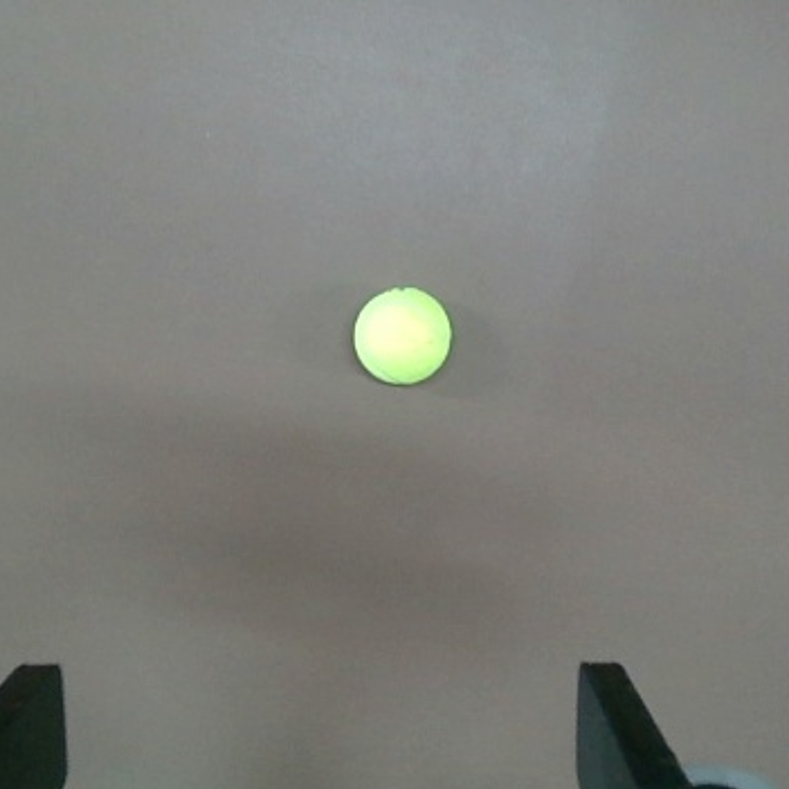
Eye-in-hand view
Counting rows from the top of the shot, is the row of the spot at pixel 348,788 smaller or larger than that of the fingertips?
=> Larger.
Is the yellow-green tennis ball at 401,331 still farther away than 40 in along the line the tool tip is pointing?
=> No.
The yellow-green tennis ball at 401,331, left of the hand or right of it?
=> right
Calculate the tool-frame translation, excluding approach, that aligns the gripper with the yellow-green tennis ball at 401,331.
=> Right by 0.9 in / up by 1.5 in.
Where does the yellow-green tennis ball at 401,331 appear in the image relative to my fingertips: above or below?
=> Above.
